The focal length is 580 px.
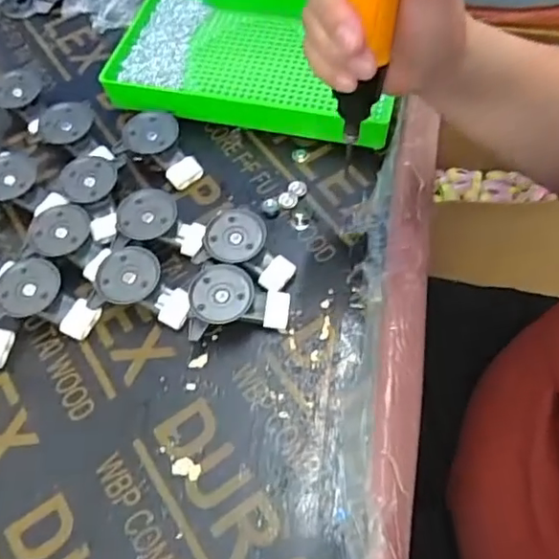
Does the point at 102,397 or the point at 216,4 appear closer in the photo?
the point at 102,397

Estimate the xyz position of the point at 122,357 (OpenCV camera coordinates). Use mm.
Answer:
(-107, 53, 404)

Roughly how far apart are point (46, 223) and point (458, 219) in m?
0.642

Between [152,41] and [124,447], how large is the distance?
353mm

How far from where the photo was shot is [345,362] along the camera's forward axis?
390 mm

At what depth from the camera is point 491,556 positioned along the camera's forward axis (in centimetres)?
37.1

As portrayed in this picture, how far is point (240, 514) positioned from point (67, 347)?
16.5cm

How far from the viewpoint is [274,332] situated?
0.401 meters

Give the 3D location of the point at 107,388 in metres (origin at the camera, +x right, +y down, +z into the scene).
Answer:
(-0.114, 0.072, 0.395)

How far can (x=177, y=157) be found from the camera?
0.468m

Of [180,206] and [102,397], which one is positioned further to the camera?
[180,206]

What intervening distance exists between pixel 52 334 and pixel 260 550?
204 mm

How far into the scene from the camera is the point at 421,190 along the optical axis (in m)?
0.445

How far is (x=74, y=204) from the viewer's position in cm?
43.7

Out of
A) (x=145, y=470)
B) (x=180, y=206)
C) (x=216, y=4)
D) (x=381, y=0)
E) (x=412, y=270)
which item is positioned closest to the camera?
(x=381, y=0)

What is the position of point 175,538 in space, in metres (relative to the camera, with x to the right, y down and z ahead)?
(-0.060, 0.150, 0.348)

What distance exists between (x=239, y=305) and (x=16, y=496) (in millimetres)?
176

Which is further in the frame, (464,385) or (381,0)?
(464,385)

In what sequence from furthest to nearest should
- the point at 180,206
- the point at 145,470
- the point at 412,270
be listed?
the point at 180,206
the point at 412,270
the point at 145,470

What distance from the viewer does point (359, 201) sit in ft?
1.483

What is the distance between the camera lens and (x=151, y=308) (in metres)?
0.406

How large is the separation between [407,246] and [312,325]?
3.64 inches

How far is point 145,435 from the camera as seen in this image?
37.8cm
